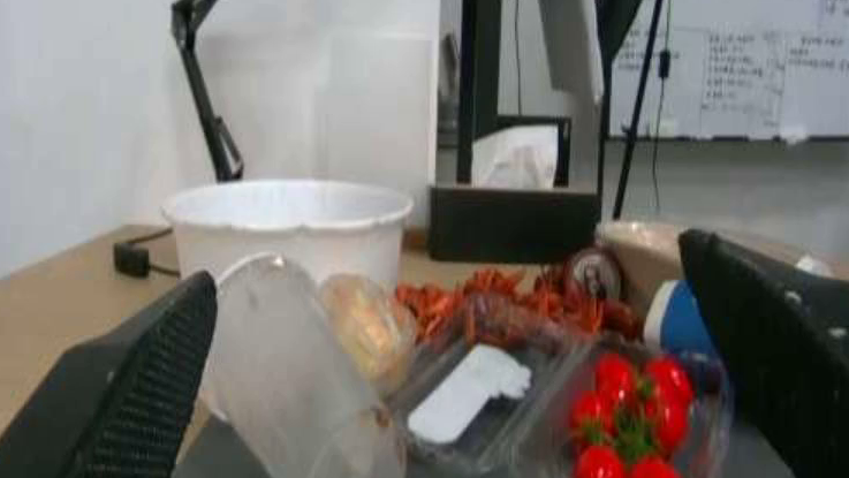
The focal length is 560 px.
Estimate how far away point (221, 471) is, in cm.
31.9
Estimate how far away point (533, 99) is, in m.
2.67
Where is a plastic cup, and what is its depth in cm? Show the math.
Pixel: (295, 397)
Endpoints: (241, 438), (357, 370)
Size in the image = sqrt((357 - 241)**2 + (438 - 370)**2) = 134 px
Physical size ~ 6.7 cm
Distance from the camera = focal length * physical size / size in the image = 560 * 6.7 / 134 = 28.0 cm
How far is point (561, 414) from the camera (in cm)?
34.7
